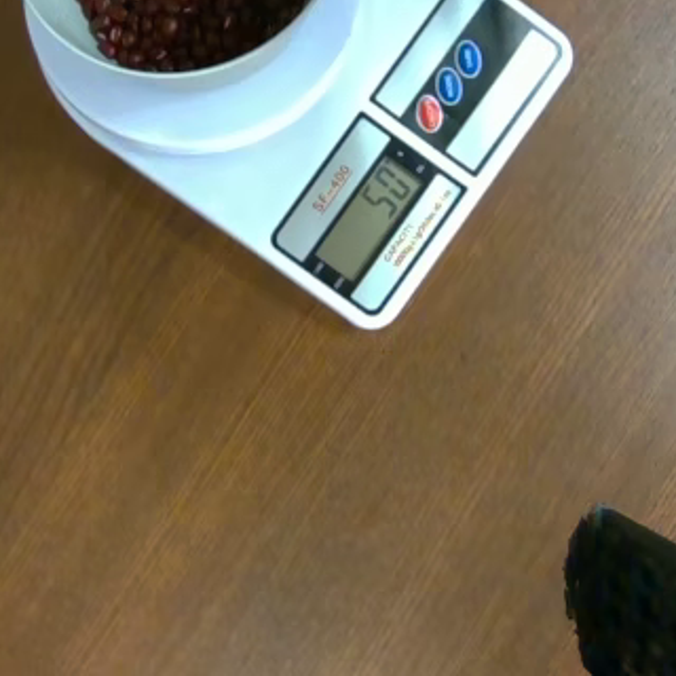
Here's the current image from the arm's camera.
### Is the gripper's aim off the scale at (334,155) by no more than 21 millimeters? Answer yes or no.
no

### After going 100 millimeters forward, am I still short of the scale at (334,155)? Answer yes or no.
yes

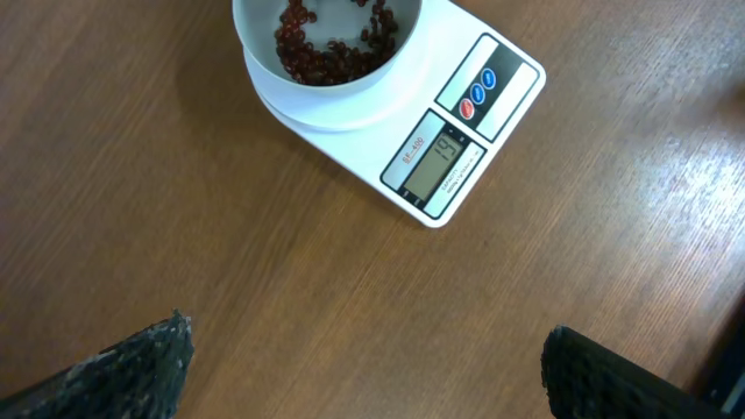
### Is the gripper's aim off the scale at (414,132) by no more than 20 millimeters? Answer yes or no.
no

